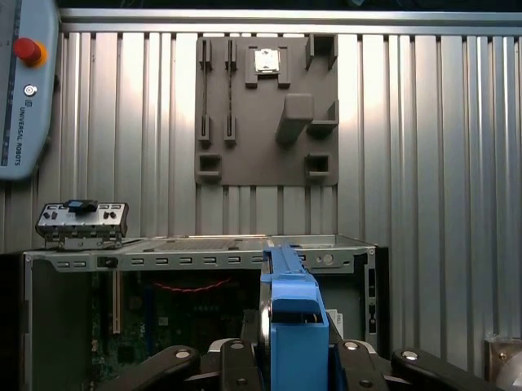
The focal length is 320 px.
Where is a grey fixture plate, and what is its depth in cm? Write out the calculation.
Pixel: (265, 107)
Edge pixels: (267, 37), (267, 185)
Apparent size = 185 − 37 = 148 px
Real size ≈ 21.8 cm
Distance = focal length × real size / apparent size = 320 × 21.8 / 148 = 47.1 cm
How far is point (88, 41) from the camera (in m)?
0.476
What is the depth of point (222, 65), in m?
0.469
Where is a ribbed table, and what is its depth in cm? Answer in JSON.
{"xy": [440, 163], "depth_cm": 47.7}
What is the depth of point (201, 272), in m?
0.308
